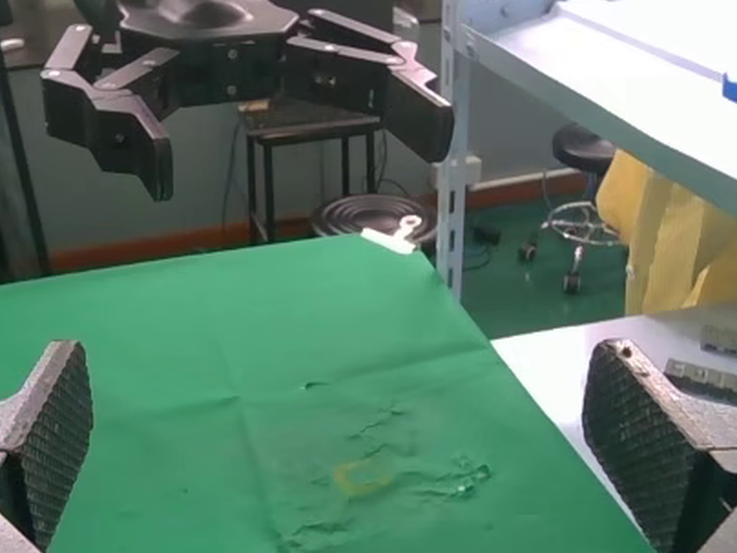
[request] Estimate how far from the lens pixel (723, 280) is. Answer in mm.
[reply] Roughly 1064 mm.
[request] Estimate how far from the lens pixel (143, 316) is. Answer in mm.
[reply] Roughly 828 mm.
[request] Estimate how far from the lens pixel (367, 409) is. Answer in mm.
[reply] Roughly 697 mm.
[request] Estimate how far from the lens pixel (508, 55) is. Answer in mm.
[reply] Roughly 678 mm.
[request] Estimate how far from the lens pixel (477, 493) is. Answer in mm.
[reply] Roughly 612 mm.
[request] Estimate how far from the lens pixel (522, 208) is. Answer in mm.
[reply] Roughly 2922 mm.
